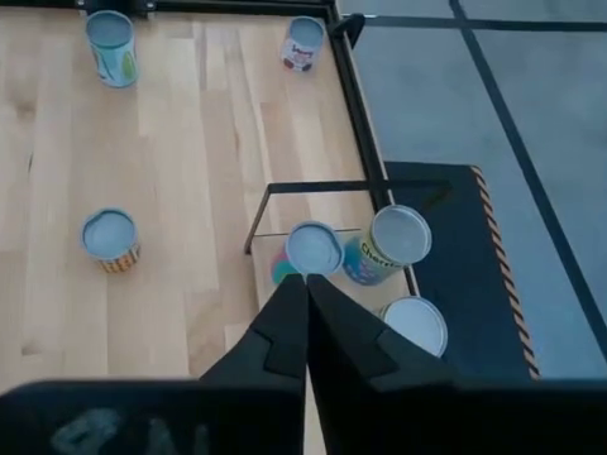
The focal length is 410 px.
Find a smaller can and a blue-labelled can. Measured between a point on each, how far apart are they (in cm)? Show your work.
Smaller can: pixel (302, 44), depth ≈ 65.3 cm
Blue-labelled can: pixel (392, 245), depth ≈ 44.0 cm
Gap across the image ≈ 32.0 cm
Depth gap = 65.3 − 44.0 = 21.3 cm
Total distance = √(gap across the image² + depth gap²) = √(32.0² + 21.3²) = 38.4 cm
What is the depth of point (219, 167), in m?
0.601
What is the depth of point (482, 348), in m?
1.452
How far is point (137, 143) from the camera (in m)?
0.594
